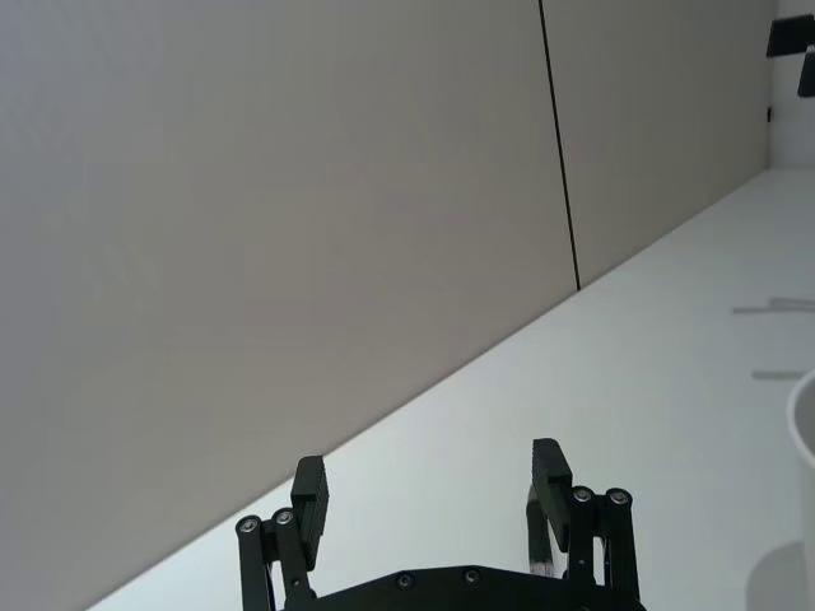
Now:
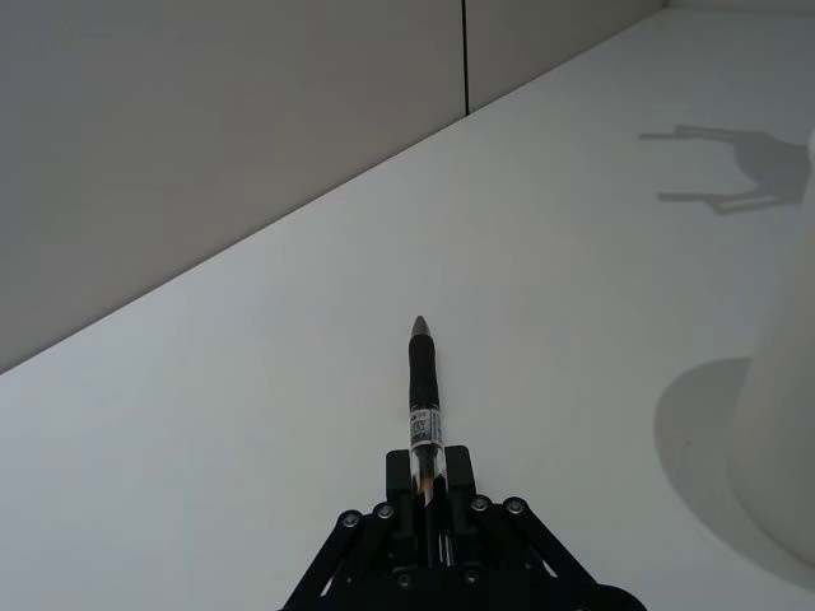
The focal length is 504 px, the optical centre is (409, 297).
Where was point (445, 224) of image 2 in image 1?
[557, 397]
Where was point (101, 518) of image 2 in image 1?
out of view
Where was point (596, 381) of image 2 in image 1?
[682, 547]
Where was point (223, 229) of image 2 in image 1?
[384, 400]
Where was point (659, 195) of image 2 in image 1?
[750, 370]
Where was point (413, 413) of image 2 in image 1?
[532, 566]
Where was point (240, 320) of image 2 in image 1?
[398, 476]
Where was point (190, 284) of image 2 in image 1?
[361, 444]
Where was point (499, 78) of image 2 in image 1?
[605, 257]
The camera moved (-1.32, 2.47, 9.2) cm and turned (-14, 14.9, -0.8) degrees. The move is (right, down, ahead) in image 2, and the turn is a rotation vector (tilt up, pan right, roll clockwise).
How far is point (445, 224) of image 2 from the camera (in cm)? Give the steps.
Match in image 1: (557, 397)
Lens distortion: small
Without the rotation = (557, 397) rotated by (14, -14.9, 0.8) degrees = (419, 271)
Disparity in y = 271 - 224 = 47 px
Pixels from centre = 271 - 297 = -26 px
Depth = (focal length * move down - pixels from centre * move ahead) / disparity = (504 * 2.47 - (-26) * 9.2) / 47 = (1244.88 - (-239.2)) / 47 = 1484.08 / 47 = 31.6 cm
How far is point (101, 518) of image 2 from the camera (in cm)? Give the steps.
Match in image 1: out of view, so can't triangulate
Estimated depth ~ 17.8 cm
